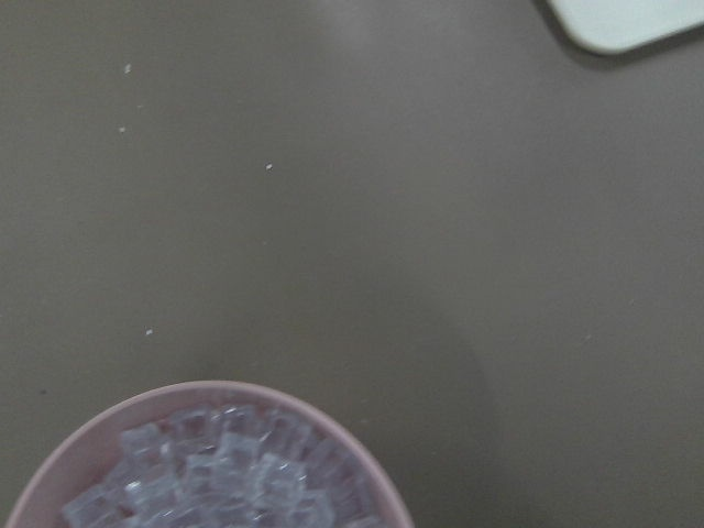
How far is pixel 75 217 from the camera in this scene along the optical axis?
0.378 m

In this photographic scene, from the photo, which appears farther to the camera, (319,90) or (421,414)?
(319,90)

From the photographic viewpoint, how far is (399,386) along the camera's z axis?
0.346m

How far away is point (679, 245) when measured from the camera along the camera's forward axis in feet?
1.205

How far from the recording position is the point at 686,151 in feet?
1.264

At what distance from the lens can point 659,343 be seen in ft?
1.151

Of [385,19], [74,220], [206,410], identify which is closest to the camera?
[206,410]

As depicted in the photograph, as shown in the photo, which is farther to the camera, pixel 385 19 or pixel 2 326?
pixel 385 19

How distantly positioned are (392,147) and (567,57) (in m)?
0.161

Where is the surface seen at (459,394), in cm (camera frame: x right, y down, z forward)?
(7.2, 8.6, 34.5)

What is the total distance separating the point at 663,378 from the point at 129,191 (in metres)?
0.401

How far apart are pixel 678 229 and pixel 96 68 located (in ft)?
1.514

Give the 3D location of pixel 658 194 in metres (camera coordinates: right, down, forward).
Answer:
(0.226, -0.054, 0.377)

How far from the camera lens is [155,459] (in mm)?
275

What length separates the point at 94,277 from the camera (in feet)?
1.202

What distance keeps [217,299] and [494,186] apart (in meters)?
0.218

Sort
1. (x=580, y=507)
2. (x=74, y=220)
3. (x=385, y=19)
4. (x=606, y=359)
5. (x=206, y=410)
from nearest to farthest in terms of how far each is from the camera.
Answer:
(x=206, y=410), (x=580, y=507), (x=606, y=359), (x=74, y=220), (x=385, y=19)

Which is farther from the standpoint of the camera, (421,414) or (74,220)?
(74,220)

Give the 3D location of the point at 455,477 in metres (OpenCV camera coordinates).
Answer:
(0.067, 0.137, 0.332)

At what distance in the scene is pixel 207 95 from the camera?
15.78 inches

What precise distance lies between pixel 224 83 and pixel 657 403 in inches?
15.36

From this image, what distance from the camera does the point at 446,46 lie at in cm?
40.9

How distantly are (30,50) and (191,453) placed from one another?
353 millimetres
